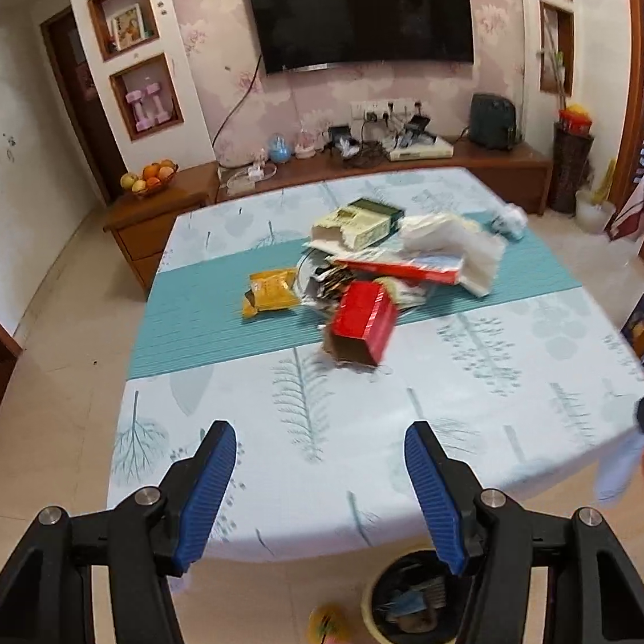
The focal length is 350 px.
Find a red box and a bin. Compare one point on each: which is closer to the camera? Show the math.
Red box: at (363, 322), depth ≈ 36.8 cm
Bin: at (409, 599), depth ≈ 62.9 cm
Depths: 36.8 < 62.9
Closer: red box
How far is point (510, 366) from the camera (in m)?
0.351
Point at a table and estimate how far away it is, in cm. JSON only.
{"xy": [375, 439], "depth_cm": 32.6}
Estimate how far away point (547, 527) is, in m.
0.063
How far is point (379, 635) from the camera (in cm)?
47.5
